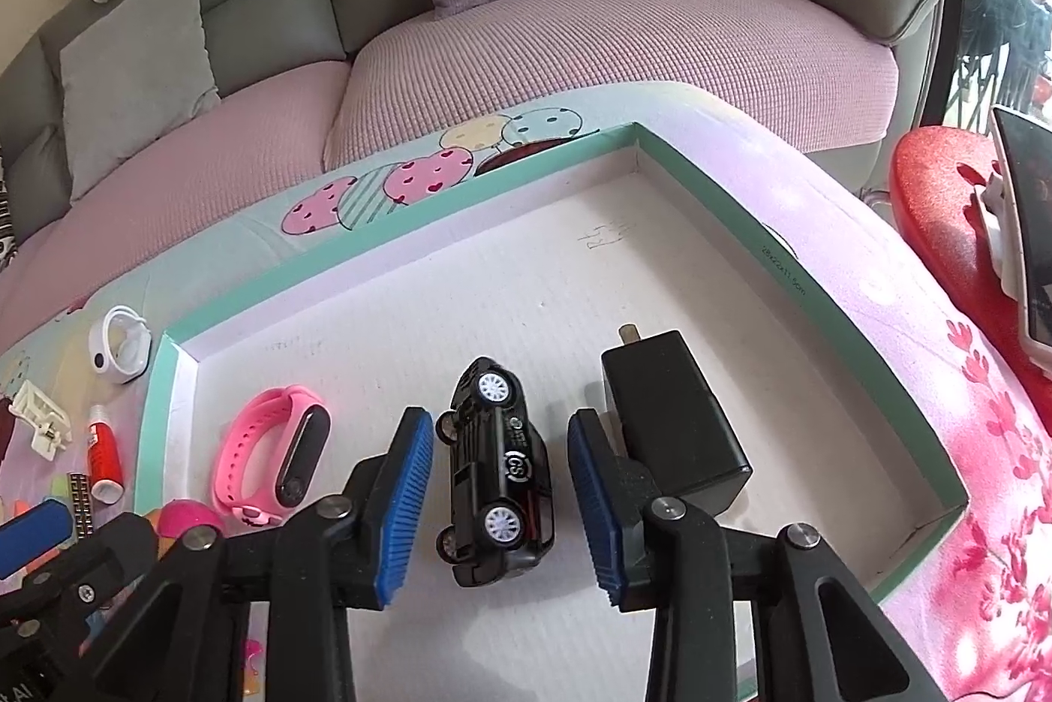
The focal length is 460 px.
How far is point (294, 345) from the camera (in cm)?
22.2
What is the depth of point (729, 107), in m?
0.30
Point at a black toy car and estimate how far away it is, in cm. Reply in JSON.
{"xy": [501, 499], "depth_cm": 11.3}
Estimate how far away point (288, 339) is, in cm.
22.6
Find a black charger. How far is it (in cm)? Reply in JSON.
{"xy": [676, 428], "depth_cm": 11.3}
